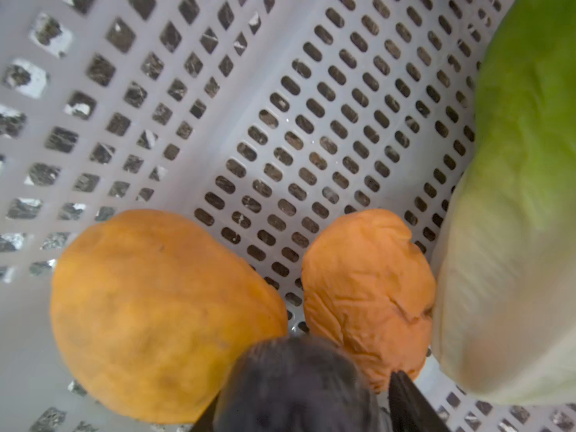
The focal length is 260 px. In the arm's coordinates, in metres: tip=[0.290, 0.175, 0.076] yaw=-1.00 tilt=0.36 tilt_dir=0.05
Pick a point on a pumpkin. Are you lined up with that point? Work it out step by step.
Pumpkin: at (370, 285)
Where the gripper would land: (294, 309)
Gap right in the image ≈ 0.024 m
Gap up in the image ≈ 0.031 m
Image right, in the arm's axes = (cos(yaw), sin(yaw)) = (cos(-1.00), sin(-1.00)) = (0.540, -0.841)
Image up, in the arm's axes = (-sin(yaw), cos(yaw)) = (0.841, 0.540)
Move = gap right × image right + gap up × image up = 0.024 × (0.540, -0.841) + 0.031 × (0.841, 0.540) = (0.039, -0.003) m
Target = tip + move = (0.290, 0.175) + (0.039, -0.003) = (0.329, 0.172) m
Length of the move = √(0.039² + (-0.003)²) = 0.039 m
Lined up (within 0.02 m)? 0.039 ≥ 0.02, so no
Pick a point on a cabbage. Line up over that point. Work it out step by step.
Cabbage: at (566, 250)
Where the gripper would land: (294, 309)
Gap right in the image ≈ 0.080 m
Gap up in the image ≈ 0.046 m
Image right, in the arm's axes = (cos(yaw), sin(yaw)) = (cos(-1.00), sin(-1.00)) = (0.540, -0.841)
Image up, in the arm's axes = (-sin(yaw), cos(yaw)) = (0.841, 0.540)
Move = gap right × image right + gap up × image up = 0.080 × (0.540, -0.841) + 0.046 × (0.841, 0.540) = (0.082, -0.042) m
Target = tip + move = (0.290, 0.175) + (0.082, -0.042) = (0.372, 0.133) m
Length of the move = √(0.082² + (-0.042)²) = 0.092 m
Already lined up (within 0.02 m)? 0.092 ≥ 0.02, so no
